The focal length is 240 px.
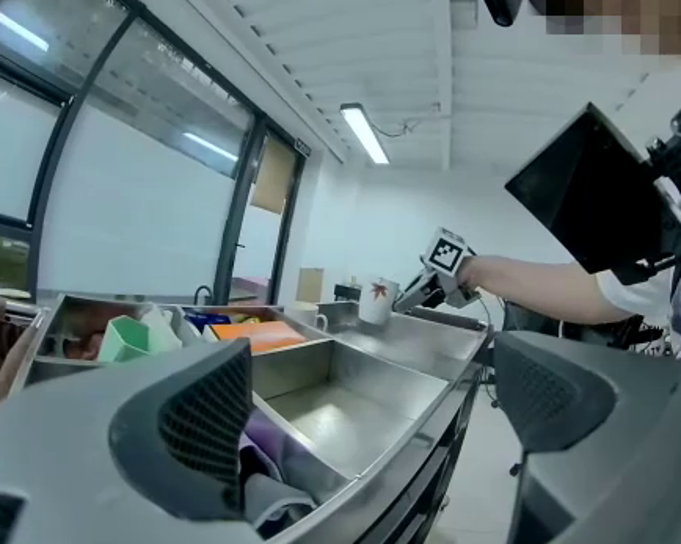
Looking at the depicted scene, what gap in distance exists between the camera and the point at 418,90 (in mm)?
1809

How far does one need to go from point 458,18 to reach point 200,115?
2.312 metres

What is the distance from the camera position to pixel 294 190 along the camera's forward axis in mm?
3190

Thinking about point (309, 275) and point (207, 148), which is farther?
point (309, 275)

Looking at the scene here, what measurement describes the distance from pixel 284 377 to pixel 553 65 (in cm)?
255.1

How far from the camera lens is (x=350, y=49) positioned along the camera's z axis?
4.812 feet

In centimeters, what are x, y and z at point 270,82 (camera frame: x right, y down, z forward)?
(-73.1, -175.6, 178.1)

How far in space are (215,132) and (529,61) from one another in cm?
291.1

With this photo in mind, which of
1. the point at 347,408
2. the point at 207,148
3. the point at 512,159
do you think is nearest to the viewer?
the point at 347,408

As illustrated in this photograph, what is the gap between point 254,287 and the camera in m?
2.993

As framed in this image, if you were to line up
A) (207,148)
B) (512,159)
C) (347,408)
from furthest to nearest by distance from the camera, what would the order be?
(512,159) → (207,148) → (347,408)

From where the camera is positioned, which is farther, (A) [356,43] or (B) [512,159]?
(B) [512,159]

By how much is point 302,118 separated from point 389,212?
1.906 m

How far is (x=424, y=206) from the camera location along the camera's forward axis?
3.333 meters

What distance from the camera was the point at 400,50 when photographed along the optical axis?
4.488 feet

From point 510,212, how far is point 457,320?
2984 millimetres

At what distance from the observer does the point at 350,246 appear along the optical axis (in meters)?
3.782

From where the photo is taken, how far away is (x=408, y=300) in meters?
0.477

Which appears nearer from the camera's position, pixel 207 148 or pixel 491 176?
pixel 207 148

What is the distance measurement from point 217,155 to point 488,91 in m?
2.753

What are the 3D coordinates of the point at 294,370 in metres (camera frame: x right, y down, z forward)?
(-0.077, 0.164, 0.391)

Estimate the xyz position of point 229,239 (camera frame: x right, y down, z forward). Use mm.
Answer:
(-1173, -315, 2416)

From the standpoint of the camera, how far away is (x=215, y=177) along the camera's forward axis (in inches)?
83.50
